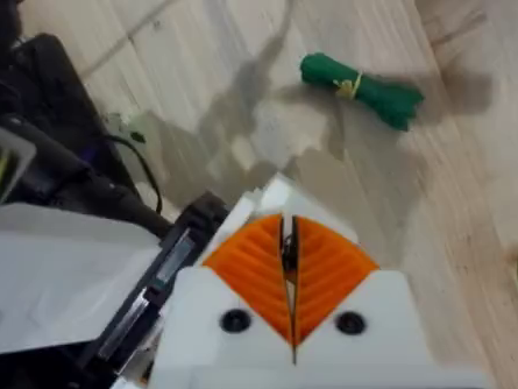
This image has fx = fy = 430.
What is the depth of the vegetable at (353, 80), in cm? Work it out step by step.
Real size ≈ 9.6 cm
Opposite edges: (306, 56), (416, 113)
Size in pixels = √((416 - 306)² + (113 - 56)²) = 124 px
Distance = focal length · real size / size in pixels = 430 · 9.6 / 124 = 33.3 cm
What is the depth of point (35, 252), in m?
0.15
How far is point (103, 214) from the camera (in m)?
0.20
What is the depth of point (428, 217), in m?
0.37
